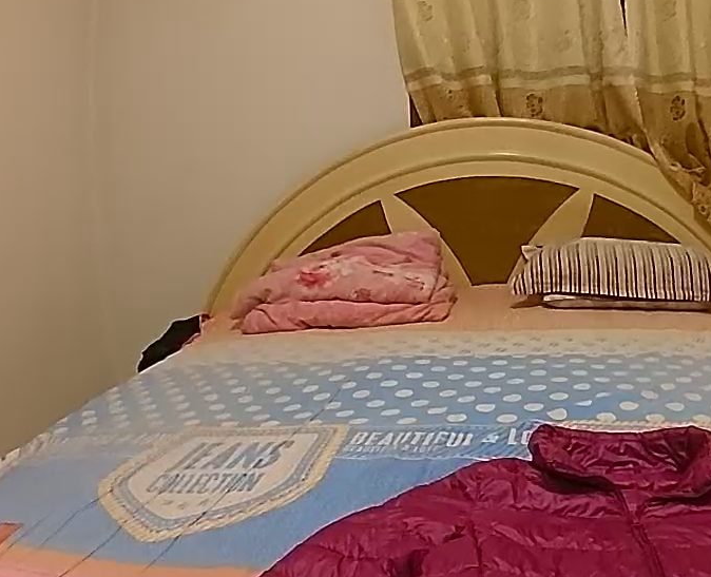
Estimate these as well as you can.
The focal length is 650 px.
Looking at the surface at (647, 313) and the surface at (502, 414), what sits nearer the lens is the surface at (502, 414).
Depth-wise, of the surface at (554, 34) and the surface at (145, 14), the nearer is the surface at (554, 34).
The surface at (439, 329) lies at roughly 1.47 m from the camera.
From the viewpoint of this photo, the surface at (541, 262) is 1.64 m away.
